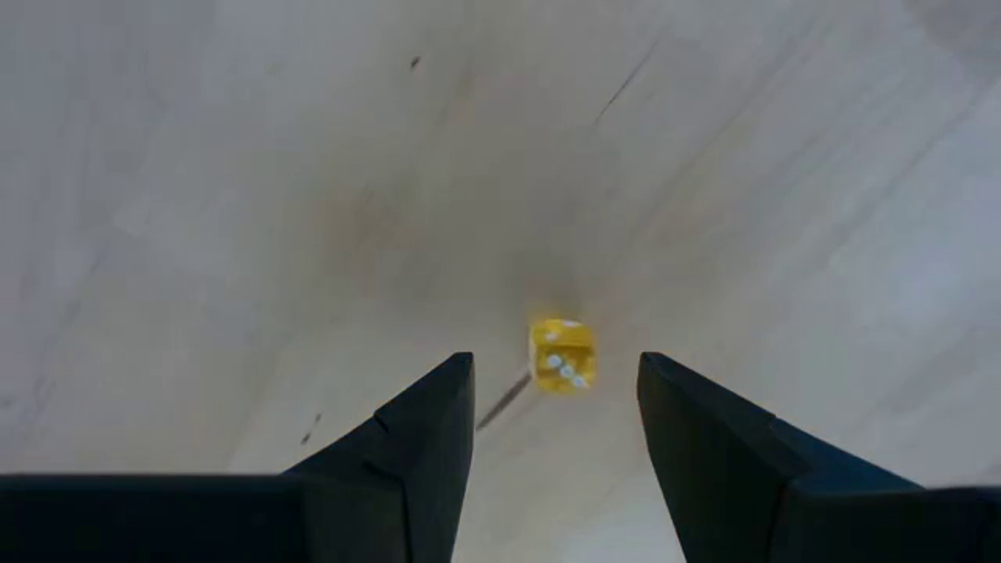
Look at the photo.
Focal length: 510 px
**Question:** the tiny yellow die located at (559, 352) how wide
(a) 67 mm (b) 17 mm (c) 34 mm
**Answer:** b

